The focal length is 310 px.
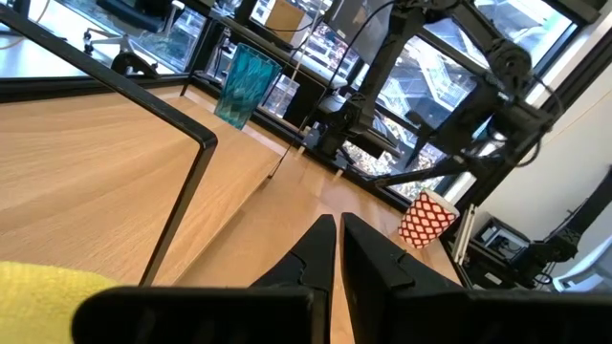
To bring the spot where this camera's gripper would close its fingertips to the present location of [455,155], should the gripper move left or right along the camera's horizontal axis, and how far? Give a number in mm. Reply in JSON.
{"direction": "right", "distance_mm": 274}

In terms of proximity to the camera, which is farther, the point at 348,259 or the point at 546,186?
the point at 546,186

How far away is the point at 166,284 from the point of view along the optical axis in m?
0.211

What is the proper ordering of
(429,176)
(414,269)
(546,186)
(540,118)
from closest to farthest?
(414,269), (540,118), (429,176), (546,186)

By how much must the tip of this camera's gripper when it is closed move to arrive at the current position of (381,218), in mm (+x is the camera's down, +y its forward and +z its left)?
(74, 561, -147)

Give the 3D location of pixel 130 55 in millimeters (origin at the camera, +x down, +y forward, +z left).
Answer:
(-236, 606, 352)

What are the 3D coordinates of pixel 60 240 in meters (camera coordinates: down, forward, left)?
(0.043, 0.200, 0.162)

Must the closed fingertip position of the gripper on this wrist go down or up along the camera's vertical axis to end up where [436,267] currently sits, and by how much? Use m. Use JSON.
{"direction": "down", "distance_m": 0.162}

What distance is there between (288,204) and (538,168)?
10.561ft

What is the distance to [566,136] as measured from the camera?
2.731m

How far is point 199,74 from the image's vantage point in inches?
31.11

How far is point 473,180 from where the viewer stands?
755 millimetres

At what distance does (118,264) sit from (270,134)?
56.6cm

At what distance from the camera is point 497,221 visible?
10.009ft

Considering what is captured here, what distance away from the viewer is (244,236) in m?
0.368

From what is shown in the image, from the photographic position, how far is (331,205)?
0.581 m

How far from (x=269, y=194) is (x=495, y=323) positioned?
0.459 m

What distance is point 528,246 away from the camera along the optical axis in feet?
2.582

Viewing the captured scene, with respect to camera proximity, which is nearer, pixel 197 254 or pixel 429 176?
pixel 197 254

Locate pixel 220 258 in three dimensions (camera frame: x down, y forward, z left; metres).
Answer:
(0.086, 0.317, 0.091)

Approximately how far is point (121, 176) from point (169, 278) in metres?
0.121

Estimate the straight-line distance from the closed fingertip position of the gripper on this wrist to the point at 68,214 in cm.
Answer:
21.2

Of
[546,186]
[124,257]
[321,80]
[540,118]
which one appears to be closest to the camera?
[124,257]

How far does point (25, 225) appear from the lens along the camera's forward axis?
19.6 centimetres

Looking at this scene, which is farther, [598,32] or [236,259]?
[598,32]

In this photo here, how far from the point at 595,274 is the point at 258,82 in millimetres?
2832

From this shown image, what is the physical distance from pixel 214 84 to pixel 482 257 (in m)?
0.806
